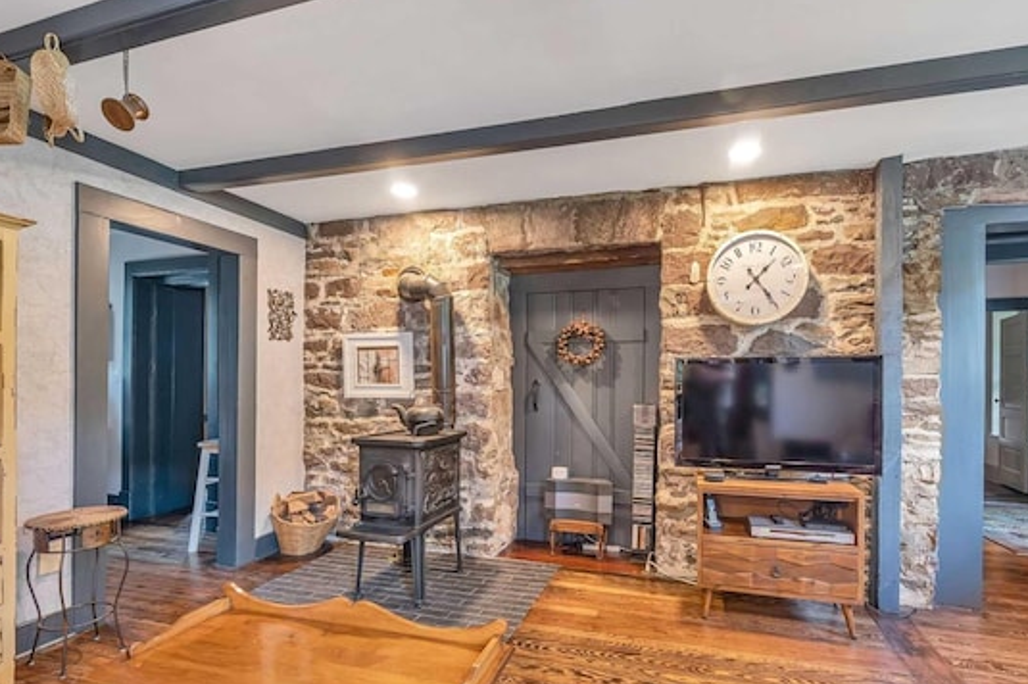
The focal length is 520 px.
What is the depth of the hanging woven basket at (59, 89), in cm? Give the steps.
Endpoints: (55, 34), (77, 142)
Physical size ≈ 35.0 cm
Size in pixels = √((77 - 55)² + (142 - 34)²) = 110 px
Depth = focal length · physical size / size in pixels = 520 · 35.0 / 110 = 165.5 cm
